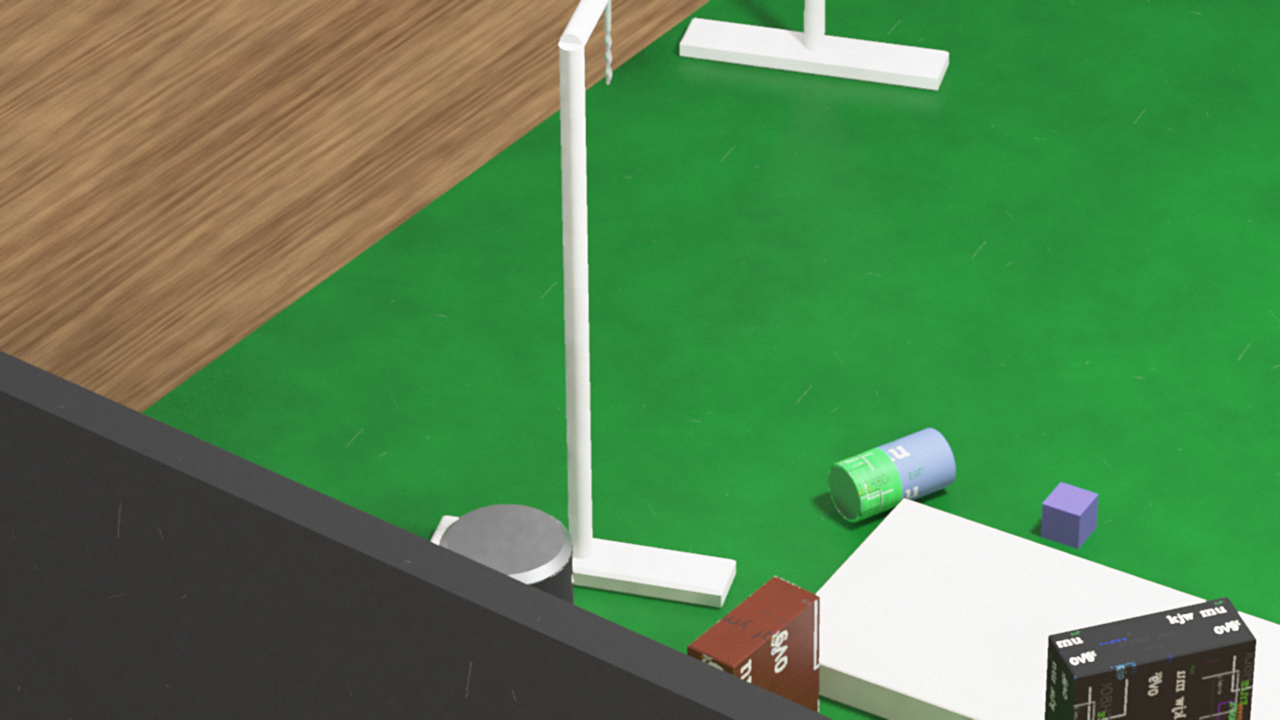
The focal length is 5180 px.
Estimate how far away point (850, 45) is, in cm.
313.3
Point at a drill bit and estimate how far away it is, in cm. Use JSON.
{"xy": [607, 40], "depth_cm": 261.7}
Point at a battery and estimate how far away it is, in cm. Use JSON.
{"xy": [891, 475], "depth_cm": 274.5}
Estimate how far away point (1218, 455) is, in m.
2.804
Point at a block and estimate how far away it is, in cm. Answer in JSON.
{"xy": [1069, 515], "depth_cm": 272.7}
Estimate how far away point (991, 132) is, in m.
3.073
